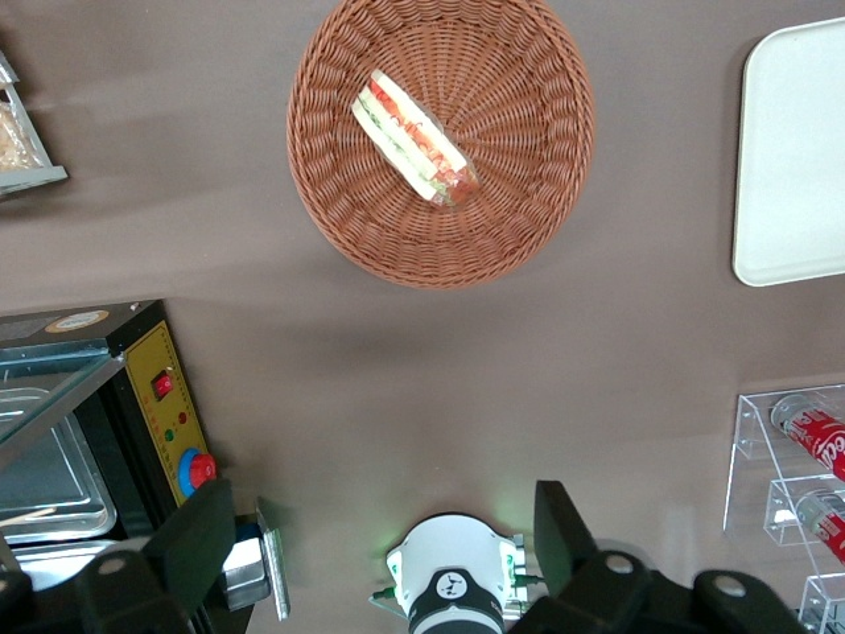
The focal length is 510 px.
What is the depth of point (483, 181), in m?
0.544
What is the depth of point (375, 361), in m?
0.639
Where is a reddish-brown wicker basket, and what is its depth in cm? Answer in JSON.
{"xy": [528, 198], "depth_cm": 54.4}
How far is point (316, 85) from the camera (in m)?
0.481
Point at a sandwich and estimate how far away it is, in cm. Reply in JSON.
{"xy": [413, 138], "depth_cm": 44.8}
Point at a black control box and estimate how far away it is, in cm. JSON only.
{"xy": [165, 422], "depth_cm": 58.1}
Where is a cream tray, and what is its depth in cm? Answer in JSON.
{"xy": [791, 160], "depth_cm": 54.8}
